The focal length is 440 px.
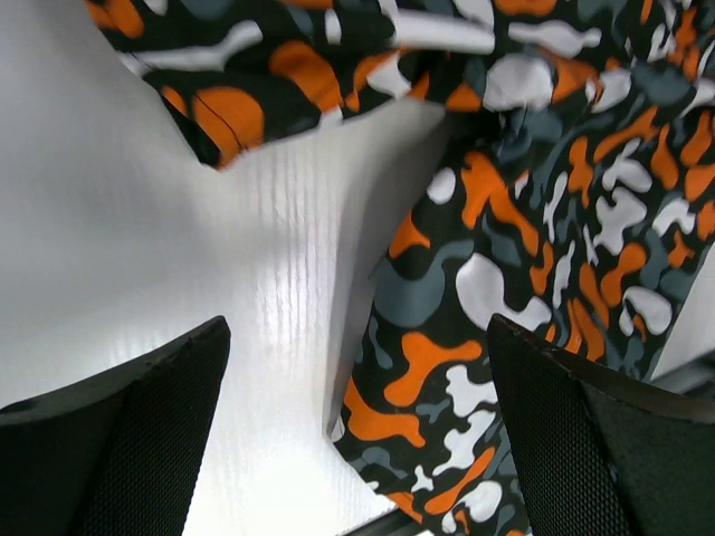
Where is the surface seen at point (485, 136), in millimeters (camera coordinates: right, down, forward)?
(56, -58, 195)

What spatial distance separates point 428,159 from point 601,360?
17.0cm

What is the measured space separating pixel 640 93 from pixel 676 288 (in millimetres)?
173

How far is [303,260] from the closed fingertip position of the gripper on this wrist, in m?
0.057

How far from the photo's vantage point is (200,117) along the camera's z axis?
12.8cm

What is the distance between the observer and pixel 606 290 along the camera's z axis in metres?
0.313

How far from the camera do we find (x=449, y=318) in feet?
0.651

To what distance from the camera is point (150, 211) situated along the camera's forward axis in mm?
160

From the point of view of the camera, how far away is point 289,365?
0.207 meters

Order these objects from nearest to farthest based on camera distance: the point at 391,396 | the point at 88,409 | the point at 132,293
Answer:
the point at 88,409 → the point at 132,293 → the point at 391,396

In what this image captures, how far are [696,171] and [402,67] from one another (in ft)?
0.873

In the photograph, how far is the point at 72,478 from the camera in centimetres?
7.0

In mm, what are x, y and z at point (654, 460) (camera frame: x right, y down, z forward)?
(43, 28, 64)

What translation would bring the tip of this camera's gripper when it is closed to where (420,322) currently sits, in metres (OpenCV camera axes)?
(0.029, 0.006, 0.044)

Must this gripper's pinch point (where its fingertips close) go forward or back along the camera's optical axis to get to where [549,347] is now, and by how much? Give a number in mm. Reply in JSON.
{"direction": "back", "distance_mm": 39}

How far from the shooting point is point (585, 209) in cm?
30.2

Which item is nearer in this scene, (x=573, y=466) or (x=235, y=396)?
(x=573, y=466)

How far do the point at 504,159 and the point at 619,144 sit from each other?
0.144 metres

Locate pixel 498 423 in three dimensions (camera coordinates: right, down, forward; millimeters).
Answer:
(79, 88, 246)

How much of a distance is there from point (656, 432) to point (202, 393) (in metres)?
0.107

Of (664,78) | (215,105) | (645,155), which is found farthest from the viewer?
(645,155)

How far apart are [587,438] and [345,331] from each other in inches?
5.73

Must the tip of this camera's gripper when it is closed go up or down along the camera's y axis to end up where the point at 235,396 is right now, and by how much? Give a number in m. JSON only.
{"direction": "down", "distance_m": 0.040}

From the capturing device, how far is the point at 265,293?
0.629ft

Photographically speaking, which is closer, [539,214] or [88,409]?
[88,409]

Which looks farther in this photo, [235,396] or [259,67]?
[235,396]

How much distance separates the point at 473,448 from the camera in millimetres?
243
